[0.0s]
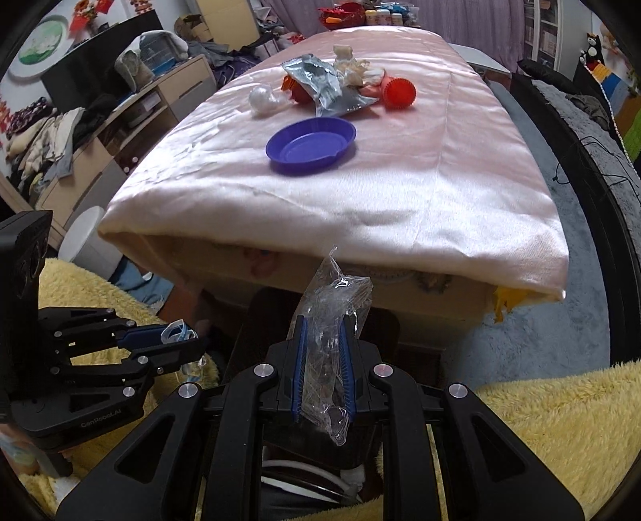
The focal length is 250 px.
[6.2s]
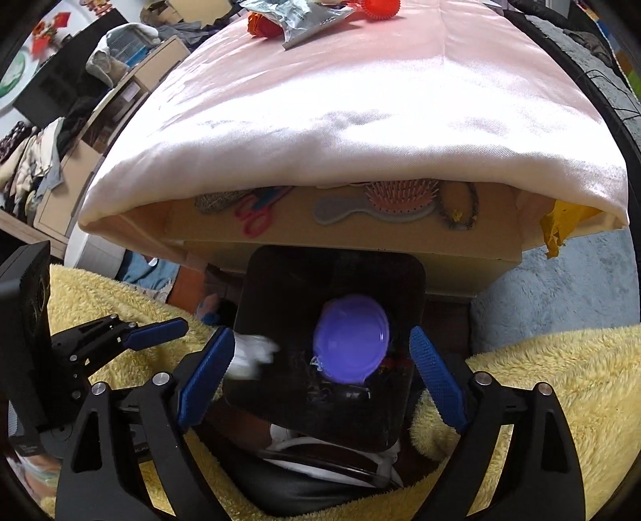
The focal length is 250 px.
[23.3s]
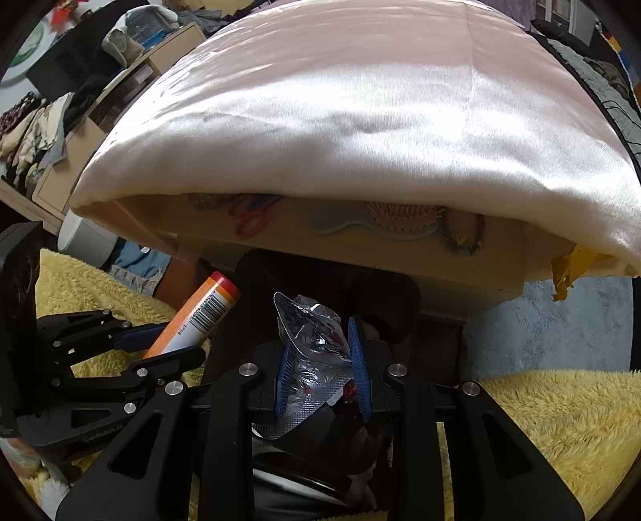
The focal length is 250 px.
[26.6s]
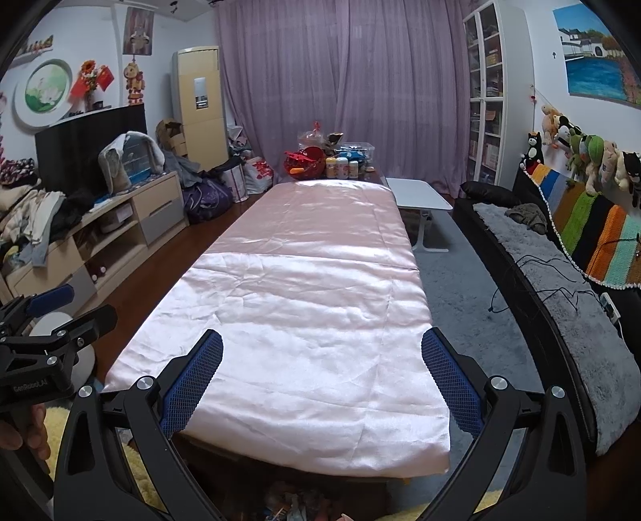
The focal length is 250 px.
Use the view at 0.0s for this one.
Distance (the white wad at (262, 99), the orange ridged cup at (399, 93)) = 15.9cm
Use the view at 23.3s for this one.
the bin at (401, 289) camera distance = 20.7cm
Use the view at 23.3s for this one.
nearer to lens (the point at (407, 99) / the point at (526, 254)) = The point at (407, 99)
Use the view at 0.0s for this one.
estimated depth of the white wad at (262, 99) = 24.5cm
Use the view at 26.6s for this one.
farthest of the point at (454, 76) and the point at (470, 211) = The point at (454, 76)
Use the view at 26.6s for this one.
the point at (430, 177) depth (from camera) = 220.3cm
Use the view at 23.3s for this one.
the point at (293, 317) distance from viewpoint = 10.9cm
